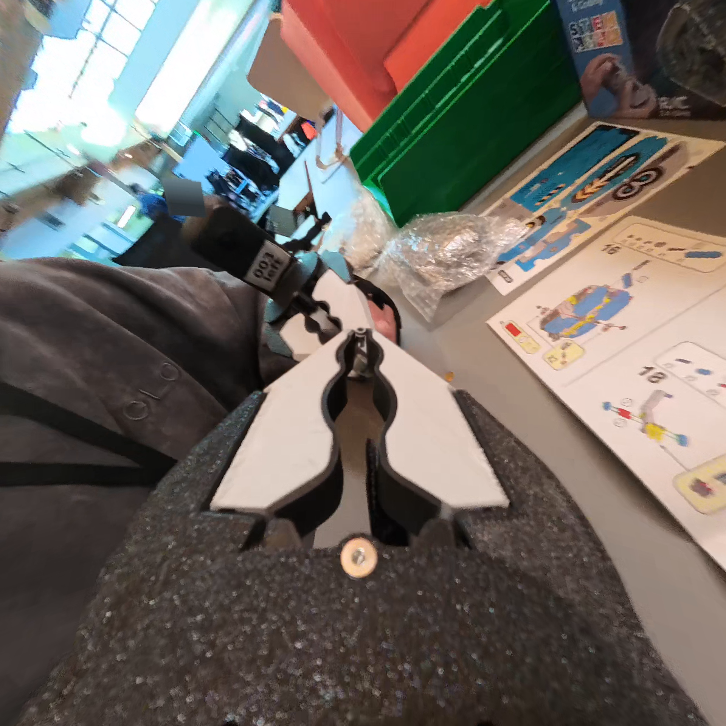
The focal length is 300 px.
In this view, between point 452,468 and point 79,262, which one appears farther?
point 79,262

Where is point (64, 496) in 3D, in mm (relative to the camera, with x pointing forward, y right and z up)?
(216, -212, -95)

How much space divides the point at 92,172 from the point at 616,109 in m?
6.943

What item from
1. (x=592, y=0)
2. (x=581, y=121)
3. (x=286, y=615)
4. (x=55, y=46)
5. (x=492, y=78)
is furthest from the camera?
(x=55, y=46)

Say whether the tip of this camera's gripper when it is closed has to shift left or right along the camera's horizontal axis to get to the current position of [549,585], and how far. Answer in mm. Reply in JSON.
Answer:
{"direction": "right", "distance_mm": 32}

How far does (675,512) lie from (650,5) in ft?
1.033

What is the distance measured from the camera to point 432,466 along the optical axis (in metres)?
0.072

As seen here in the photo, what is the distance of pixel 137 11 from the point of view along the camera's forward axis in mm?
3875

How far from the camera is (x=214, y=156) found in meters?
4.538

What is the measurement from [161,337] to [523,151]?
485 millimetres

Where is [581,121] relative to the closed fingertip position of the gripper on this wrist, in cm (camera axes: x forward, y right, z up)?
(16.7, 23.0, 23.9)

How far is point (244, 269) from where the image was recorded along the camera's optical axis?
0.831 ft

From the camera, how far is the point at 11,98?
3.142m

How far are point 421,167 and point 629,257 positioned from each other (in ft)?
0.743

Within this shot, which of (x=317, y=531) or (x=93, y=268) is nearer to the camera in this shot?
(x=317, y=531)

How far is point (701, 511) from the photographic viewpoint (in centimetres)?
13.3

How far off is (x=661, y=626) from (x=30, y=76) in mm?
5970

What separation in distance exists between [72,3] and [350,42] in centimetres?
454.4

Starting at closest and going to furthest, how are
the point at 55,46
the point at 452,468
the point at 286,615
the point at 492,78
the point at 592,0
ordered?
the point at 286,615
the point at 452,468
the point at 592,0
the point at 492,78
the point at 55,46

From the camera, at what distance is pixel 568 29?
0.258m

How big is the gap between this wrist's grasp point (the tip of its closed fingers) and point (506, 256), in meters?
0.218

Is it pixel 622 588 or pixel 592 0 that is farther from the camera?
pixel 592 0

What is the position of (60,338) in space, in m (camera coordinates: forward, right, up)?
(0.282, -0.280, 0.023)

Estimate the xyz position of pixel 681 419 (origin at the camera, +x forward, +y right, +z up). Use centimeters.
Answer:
(14.6, 15.2, -2.7)

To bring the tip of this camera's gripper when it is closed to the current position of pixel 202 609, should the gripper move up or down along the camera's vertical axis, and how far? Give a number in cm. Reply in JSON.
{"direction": "down", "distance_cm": 5.2}

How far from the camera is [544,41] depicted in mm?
290

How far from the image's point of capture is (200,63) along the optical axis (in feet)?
14.185
